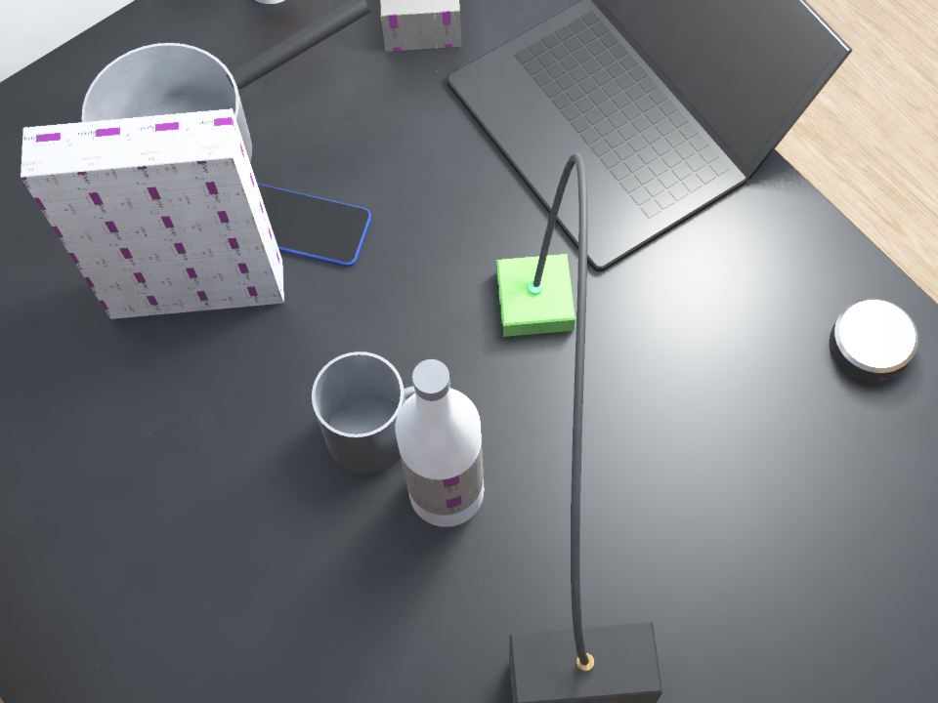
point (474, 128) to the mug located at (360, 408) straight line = 0.36 m
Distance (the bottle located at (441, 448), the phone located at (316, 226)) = 0.42 m
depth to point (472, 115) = 1.54 m
